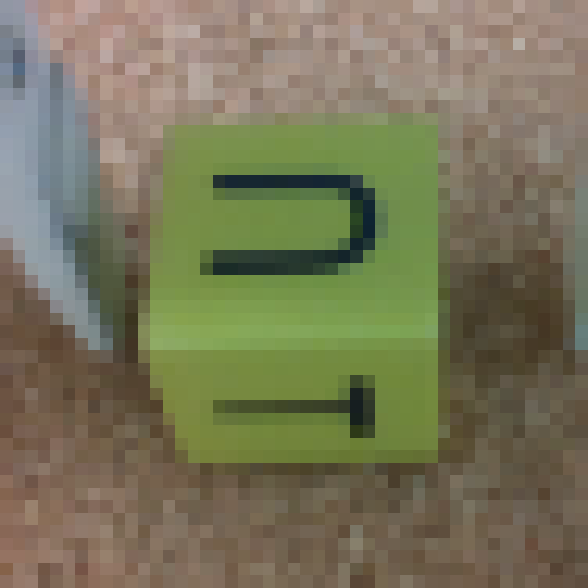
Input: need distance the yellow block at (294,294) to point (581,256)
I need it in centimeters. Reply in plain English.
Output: I'd say 5.1 cm.
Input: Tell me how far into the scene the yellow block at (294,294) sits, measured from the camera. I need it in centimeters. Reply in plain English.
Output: Roughly 15.8 cm from the viewpoint.
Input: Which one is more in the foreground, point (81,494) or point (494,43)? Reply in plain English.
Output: point (81,494)
